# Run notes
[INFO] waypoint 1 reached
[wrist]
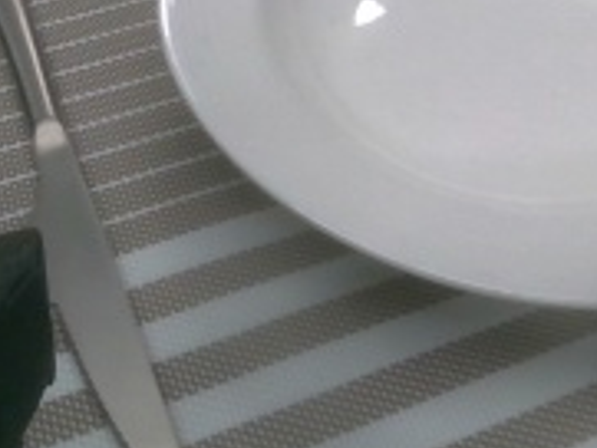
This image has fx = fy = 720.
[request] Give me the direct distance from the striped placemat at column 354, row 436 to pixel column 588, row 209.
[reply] 3.3 inches.
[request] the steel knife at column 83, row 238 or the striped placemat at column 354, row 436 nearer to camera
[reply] The striped placemat.
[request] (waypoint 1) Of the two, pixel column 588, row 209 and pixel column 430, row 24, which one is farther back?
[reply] Pixel column 430, row 24.
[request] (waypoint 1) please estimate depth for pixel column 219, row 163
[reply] 8.4 inches.
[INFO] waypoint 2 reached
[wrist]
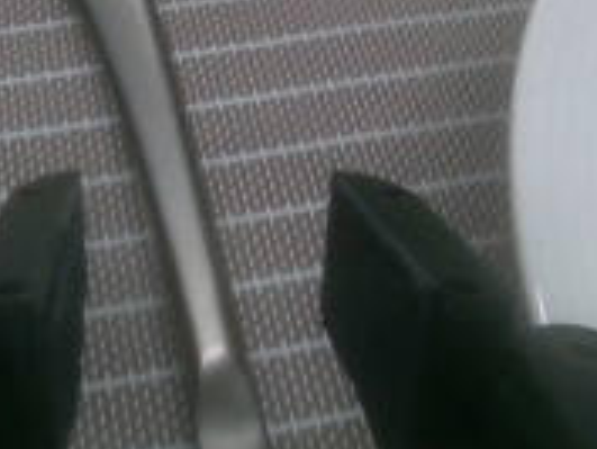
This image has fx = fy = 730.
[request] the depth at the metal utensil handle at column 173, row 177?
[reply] 5.4 inches.
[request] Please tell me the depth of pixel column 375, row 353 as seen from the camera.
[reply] 3.6 inches.
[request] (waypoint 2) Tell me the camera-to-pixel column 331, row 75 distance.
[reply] 6.1 inches.
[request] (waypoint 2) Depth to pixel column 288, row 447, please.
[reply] 5.0 inches.
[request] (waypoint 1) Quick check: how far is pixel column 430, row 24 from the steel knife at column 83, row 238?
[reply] 5.3 inches.
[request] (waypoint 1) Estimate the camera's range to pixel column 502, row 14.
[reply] 9.6 inches.
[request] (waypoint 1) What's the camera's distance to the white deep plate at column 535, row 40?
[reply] 9.4 inches.
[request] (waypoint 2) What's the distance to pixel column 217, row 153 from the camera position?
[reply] 5.7 inches.
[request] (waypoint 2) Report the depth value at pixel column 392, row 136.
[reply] 6.1 inches.
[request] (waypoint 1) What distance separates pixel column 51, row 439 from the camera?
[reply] 6.3 inches.
